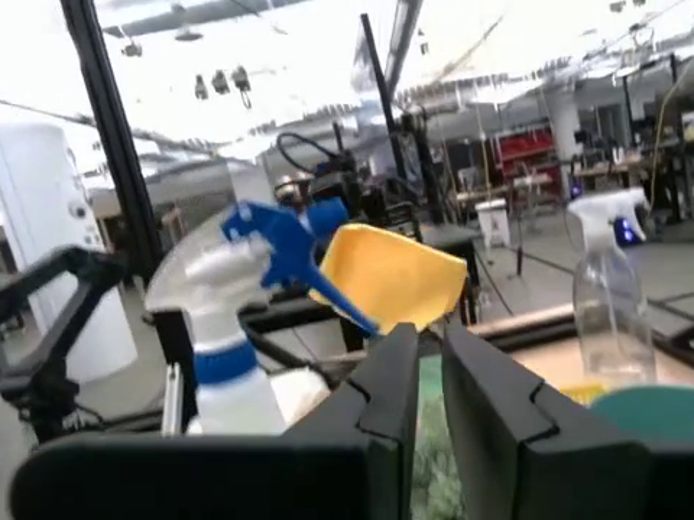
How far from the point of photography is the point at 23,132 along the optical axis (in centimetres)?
397.3

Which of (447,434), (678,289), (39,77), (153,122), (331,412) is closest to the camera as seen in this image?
(331,412)

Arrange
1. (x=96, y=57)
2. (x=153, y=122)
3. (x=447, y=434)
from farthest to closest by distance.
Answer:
1. (x=153, y=122)
2. (x=96, y=57)
3. (x=447, y=434)

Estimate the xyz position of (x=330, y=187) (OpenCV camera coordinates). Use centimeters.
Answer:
(-1.9, -8.8, 57.1)

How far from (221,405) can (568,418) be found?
21.5cm

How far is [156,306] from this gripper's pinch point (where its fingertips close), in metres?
0.19

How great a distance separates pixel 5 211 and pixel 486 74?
4.79m

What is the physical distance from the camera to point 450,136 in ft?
17.98

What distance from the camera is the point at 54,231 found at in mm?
4066

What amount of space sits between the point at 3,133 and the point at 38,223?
72.0 cm

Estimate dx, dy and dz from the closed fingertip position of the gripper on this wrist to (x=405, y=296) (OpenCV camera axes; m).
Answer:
(0.043, 0.020, 0.391)

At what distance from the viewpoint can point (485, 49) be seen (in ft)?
17.03

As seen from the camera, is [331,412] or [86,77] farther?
[86,77]

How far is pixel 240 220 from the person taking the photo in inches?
9.76

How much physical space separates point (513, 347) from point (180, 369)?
1.834 feet

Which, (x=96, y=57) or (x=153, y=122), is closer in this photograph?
(x=96, y=57)

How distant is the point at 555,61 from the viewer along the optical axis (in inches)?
202.34

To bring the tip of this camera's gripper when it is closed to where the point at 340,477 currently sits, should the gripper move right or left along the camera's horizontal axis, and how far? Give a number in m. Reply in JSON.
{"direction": "left", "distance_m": 0.021}

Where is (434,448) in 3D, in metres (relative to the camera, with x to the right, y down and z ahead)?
(0.062, 0.132, 0.325)

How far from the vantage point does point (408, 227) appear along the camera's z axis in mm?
568

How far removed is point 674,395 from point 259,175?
520.1cm

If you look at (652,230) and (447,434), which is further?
(652,230)

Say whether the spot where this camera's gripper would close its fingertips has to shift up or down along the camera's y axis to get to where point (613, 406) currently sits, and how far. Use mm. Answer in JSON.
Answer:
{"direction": "down", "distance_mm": 96}

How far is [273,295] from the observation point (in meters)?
1.36

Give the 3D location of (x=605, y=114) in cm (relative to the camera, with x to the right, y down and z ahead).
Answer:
(299.5, -168.8, 521.7)

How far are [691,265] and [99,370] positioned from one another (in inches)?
205.92

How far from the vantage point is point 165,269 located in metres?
0.25
